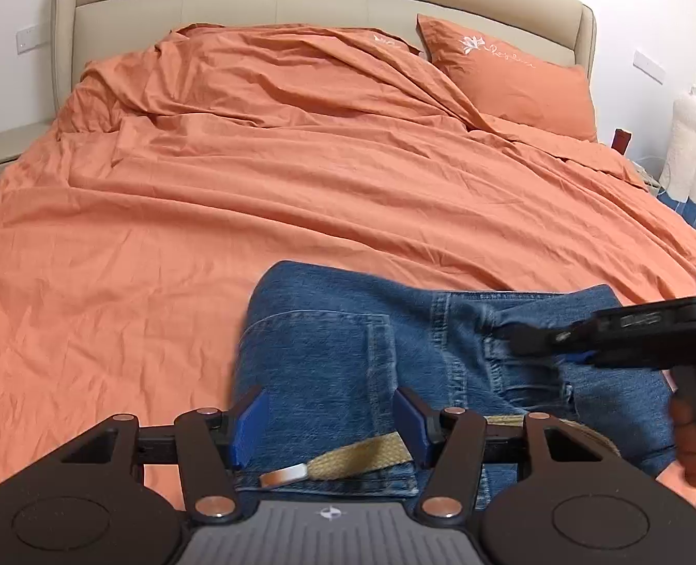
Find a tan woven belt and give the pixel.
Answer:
[358, 456]

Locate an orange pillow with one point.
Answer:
[508,75]

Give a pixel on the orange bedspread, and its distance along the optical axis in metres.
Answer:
(172,225), 0.382 metres

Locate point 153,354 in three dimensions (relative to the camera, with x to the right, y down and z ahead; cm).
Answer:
(-15.5, 5.6, 27.5)

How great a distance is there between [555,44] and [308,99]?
1.163 meters

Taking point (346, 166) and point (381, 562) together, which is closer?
point (381, 562)

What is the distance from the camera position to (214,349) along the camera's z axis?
0.291 meters

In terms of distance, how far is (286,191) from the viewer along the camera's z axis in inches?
18.77

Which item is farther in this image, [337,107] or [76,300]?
[337,107]

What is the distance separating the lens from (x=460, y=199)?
55.2cm

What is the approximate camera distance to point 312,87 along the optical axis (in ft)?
2.516

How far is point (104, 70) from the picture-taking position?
2.314 feet

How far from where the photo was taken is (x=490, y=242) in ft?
1.535

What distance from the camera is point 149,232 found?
37.2 centimetres

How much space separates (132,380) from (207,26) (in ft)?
3.299

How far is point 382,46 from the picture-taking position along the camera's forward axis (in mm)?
839

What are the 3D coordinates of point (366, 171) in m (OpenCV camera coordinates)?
(0.030, -0.174, 0.585)

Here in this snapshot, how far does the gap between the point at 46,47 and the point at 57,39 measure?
0.579 ft

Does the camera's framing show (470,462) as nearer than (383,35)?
Yes

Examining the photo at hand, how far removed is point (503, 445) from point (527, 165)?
805mm
